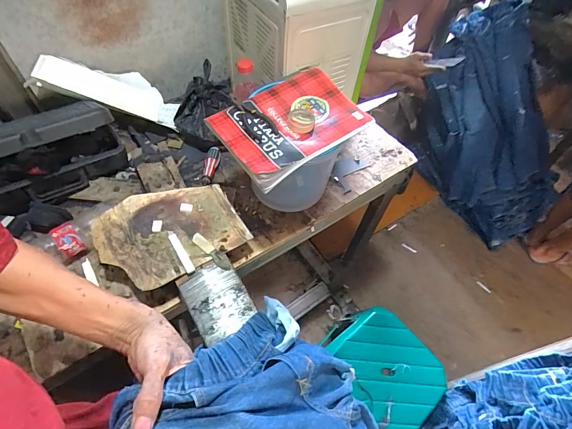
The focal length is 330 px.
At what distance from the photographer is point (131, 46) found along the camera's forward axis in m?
0.808

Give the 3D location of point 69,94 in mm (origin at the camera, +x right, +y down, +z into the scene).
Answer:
(-485, -268, 748)

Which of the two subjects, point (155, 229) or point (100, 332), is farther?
point (155, 229)

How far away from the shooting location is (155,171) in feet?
2.290

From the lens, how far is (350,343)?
3.122ft

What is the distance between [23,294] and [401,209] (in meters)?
1.679

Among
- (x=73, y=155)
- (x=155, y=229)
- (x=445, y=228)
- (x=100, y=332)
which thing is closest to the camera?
(x=100, y=332)

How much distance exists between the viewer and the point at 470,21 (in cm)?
140.3

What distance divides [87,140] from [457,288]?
1.606m

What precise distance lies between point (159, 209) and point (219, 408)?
1.287 feet

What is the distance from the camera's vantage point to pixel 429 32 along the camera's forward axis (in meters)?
1.691

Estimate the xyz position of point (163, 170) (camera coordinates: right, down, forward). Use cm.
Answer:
(-25.7, -9.4, 70.3)

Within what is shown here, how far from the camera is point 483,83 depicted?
1.475m

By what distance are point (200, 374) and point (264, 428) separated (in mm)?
83

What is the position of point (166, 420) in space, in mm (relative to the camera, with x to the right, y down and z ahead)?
(-115, 198, 321)

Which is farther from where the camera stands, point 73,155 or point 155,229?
point 73,155

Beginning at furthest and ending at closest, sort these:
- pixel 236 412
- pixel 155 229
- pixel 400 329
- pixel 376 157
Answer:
pixel 400 329 → pixel 376 157 → pixel 155 229 → pixel 236 412

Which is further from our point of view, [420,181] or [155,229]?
[420,181]

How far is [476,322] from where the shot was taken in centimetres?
148.3

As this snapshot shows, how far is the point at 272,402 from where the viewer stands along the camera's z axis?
1.190 feet

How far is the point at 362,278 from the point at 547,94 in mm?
1928

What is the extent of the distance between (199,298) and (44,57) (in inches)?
24.62

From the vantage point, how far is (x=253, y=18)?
65.0 centimetres
